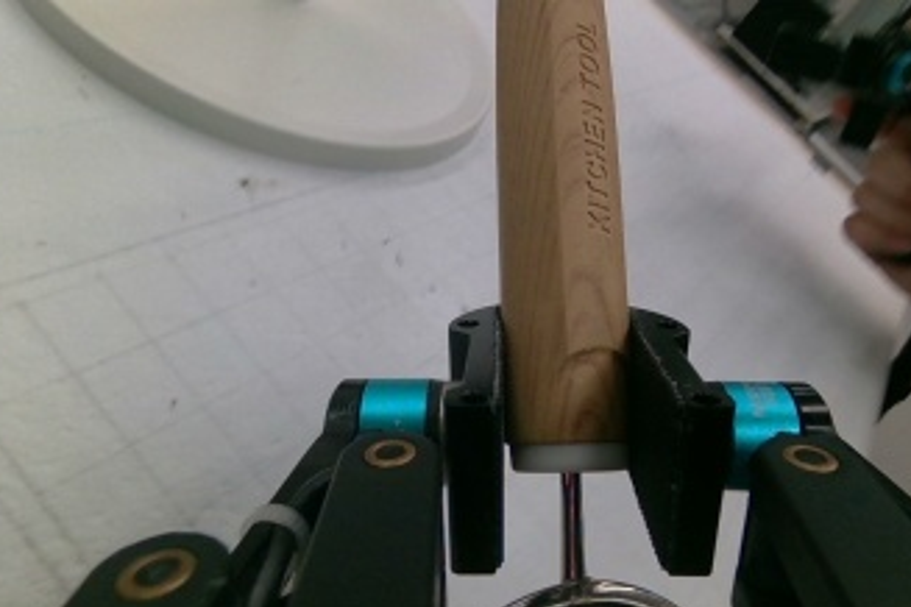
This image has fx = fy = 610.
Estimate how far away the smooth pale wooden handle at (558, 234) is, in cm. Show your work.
True size ≈ 1.8 cm
Endpoints: (503, 236), (622, 233)
Size in the image = √((622 - 503)² + (236 - 233)²) = 119 px
Distance from the camera = focal length · true size / size in the image = 610 · 1.8 / 119 = 9.2 cm
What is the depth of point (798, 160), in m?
0.535
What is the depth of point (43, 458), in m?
0.139
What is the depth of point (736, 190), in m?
0.425
